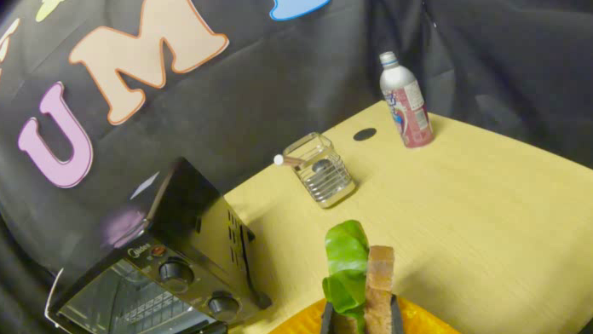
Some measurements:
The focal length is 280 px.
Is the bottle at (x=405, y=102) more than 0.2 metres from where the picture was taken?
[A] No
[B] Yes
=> B
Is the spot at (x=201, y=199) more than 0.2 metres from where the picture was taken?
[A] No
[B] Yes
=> B
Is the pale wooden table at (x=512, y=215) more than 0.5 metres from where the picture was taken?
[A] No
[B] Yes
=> A
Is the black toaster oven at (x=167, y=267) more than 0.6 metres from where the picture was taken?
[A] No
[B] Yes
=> A
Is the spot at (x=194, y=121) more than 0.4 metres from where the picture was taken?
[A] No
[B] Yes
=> B
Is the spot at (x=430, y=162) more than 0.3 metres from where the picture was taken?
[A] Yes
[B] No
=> A
